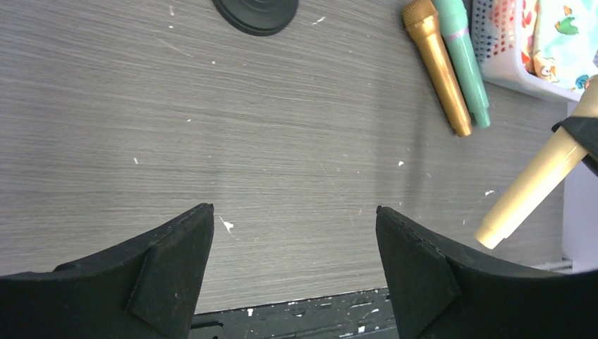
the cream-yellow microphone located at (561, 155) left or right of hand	right
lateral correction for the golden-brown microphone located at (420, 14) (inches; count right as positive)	7.0
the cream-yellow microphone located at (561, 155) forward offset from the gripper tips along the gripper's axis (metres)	0.129
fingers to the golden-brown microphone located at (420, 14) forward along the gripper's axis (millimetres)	371
